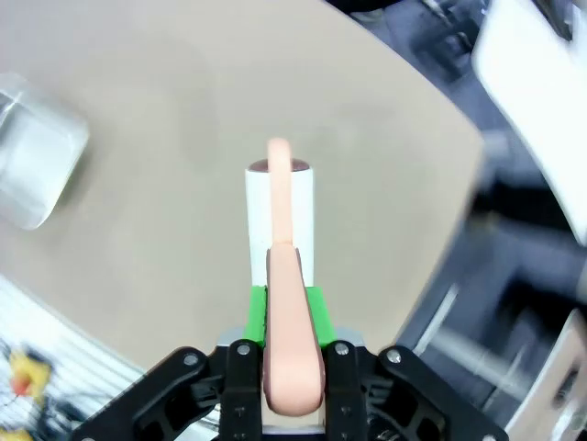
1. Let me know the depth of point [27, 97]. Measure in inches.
12.5 inches.
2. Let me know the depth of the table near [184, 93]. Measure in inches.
15.0 inches.
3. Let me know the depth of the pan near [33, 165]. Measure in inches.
13.0 inches.
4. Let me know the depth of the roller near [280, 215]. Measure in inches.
6.8 inches.
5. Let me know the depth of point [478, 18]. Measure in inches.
47.6 inches.
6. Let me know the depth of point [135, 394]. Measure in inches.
3.2 inches.
